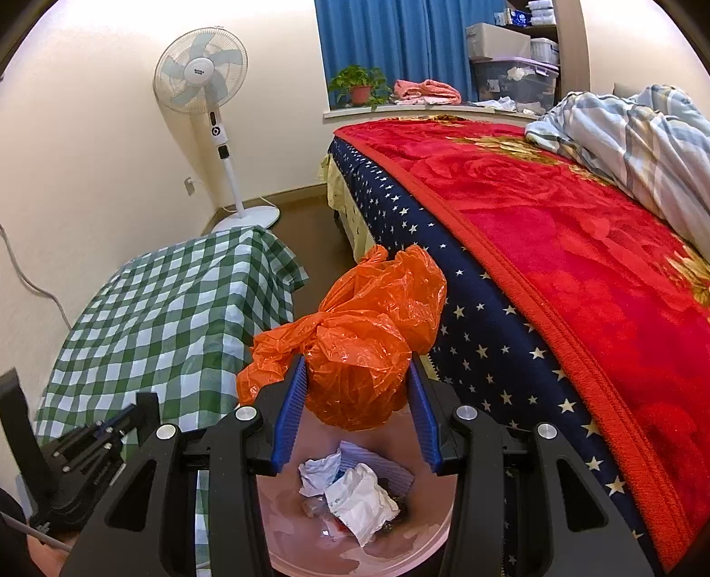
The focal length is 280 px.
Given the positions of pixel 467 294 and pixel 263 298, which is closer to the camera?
pixel 467 294

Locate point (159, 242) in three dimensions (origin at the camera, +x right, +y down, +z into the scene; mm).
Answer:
(-740, -176, 855)

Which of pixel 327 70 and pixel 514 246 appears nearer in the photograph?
pixel 514 246

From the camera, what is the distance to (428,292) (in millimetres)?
143

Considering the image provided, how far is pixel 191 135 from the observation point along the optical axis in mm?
1149

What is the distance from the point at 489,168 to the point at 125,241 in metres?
0.958

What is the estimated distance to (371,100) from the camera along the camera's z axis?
1.358 m

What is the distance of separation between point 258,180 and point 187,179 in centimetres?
42.8

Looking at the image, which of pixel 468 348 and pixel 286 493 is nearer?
pixel 468 348

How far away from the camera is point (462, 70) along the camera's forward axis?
5.383 ft

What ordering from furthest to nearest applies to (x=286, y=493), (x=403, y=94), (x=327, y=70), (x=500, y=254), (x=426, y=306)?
(x=327, y=70), (x=403, y=94), (x=286, y=493), (x=500, y=254), (x=426, y=306)

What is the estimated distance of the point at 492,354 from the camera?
0.173 metres

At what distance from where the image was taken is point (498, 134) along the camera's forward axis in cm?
68.0

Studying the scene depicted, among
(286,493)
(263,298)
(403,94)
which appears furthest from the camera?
(403,94)

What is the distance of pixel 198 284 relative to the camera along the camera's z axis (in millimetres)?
423

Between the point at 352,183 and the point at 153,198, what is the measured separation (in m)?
0.820

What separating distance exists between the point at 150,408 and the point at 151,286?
0.386 m

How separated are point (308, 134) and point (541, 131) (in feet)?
3.899

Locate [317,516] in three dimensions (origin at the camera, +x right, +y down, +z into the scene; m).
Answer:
(-0.060, 0.364, 0.332)

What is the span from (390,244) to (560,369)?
0.884 feet

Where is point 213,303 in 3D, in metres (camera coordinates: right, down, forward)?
(-0.213, 0.022, 0.383)

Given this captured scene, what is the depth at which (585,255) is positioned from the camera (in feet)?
0.577

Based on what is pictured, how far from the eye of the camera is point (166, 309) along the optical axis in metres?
0.385
